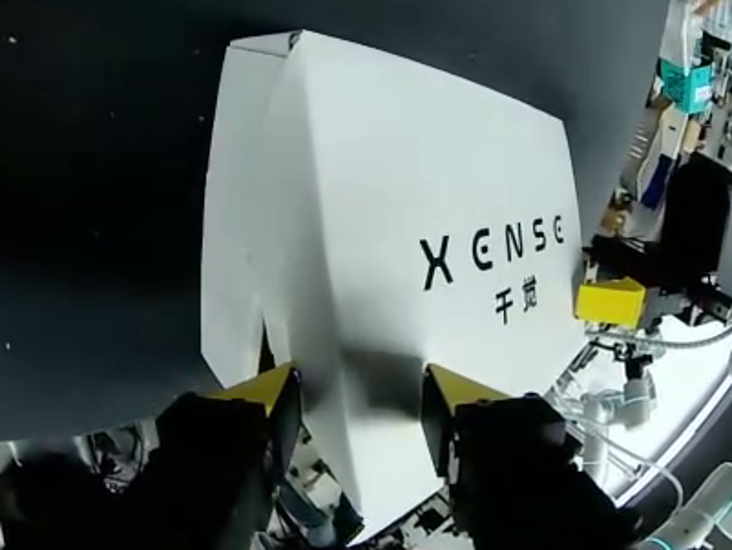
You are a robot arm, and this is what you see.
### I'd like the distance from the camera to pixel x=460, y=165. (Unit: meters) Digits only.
0.119

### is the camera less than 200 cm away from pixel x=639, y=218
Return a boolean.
False

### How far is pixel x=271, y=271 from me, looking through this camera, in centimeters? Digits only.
10.5

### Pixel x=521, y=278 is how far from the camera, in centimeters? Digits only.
15.4

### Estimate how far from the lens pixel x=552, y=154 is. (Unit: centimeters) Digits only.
18.0

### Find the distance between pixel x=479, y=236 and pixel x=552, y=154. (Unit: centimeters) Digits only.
9.3

